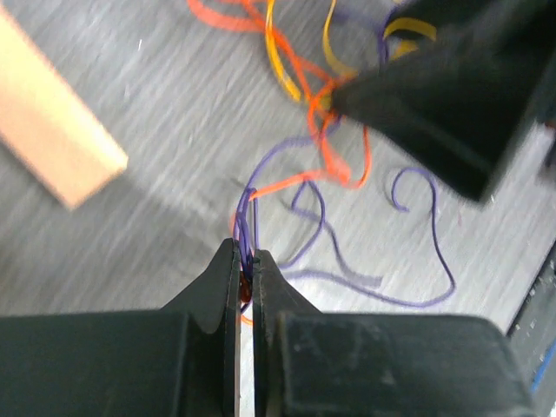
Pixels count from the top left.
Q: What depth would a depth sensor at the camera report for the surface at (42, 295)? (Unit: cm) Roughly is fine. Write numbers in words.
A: thirteen centimetres
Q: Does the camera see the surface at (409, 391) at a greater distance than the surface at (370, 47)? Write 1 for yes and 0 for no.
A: 0
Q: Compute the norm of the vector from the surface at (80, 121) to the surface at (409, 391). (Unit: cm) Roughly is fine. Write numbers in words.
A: thirteen centimetres
